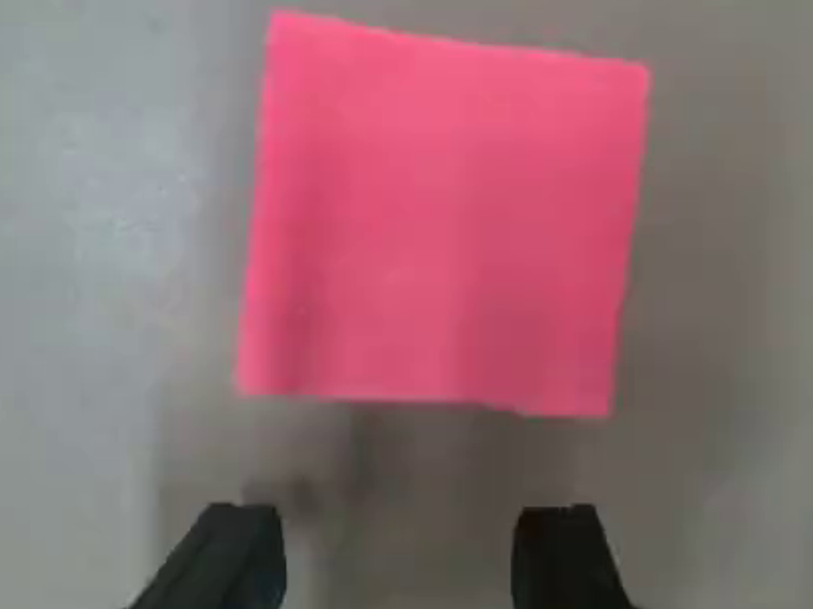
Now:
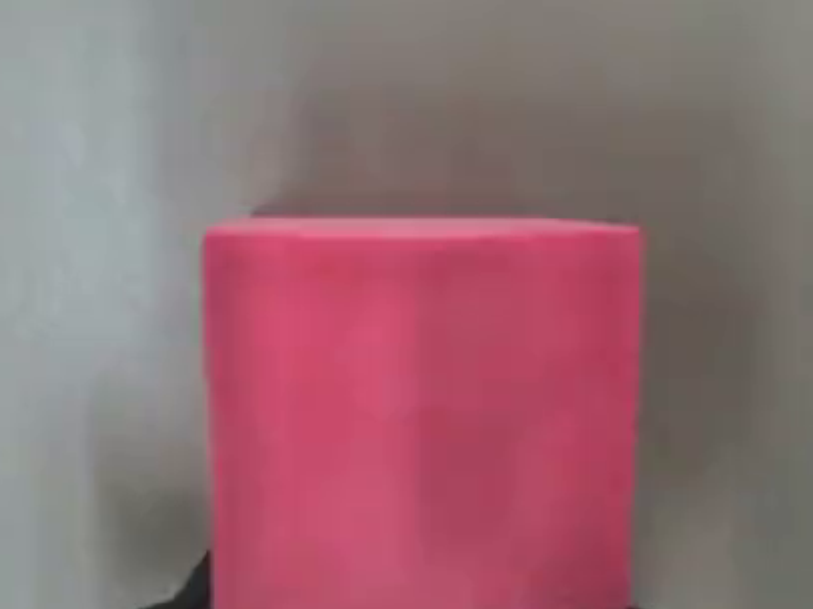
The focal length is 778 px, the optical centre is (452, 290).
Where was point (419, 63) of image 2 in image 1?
out of view
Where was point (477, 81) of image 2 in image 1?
out of view
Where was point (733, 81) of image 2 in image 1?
out of view
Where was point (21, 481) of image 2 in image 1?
out of view
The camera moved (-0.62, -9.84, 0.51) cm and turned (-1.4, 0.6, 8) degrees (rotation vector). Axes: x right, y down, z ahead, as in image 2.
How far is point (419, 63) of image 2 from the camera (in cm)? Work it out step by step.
In image 1: out of view, so can't triangulate
Depth ≈ 15.9 cm
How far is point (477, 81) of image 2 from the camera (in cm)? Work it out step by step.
In image 1: out of view, so can't triangulate
Depth ≈ 16.2 cm
